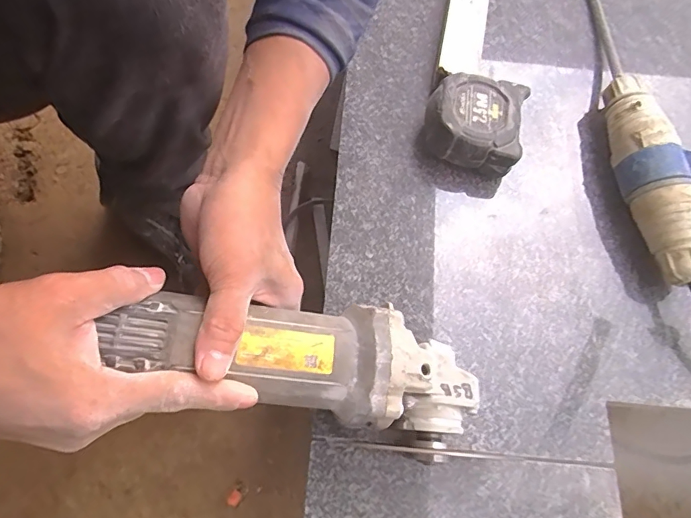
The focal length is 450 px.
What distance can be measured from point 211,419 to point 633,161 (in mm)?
512

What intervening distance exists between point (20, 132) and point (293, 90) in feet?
1.910

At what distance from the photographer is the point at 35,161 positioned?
2.088 ft

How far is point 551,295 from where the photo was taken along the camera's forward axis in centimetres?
37.1

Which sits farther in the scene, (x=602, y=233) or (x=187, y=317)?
(x=602, y=233)

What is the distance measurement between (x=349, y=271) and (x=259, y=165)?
0.132 meters

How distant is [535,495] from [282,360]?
7.93 inches

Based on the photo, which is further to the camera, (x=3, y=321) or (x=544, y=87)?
(x=544, y=87)

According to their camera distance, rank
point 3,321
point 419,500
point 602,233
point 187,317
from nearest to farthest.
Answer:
point 3,321
point 187,317
point 419,500
point 602,233

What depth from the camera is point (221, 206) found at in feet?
0.835

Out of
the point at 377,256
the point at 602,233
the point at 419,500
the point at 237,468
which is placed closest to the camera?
the point at 419,500

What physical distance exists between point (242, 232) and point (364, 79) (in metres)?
0.260

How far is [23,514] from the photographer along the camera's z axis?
0.493m

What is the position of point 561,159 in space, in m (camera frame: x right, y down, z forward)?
(0.198, -0.092, 0.418)

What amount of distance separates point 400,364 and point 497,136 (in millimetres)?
216

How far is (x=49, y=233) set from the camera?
0.607 m

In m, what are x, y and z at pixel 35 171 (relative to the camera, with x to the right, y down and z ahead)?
(-0.447, -0.126, 0.635)

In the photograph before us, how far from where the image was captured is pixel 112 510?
502mm

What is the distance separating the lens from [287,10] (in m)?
0.299

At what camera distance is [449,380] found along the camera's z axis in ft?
0.934

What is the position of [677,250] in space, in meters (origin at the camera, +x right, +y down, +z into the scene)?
(0.264, -0.008, 0.371)

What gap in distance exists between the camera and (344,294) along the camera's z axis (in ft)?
1.189

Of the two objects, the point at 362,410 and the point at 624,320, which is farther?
the point at 624,320
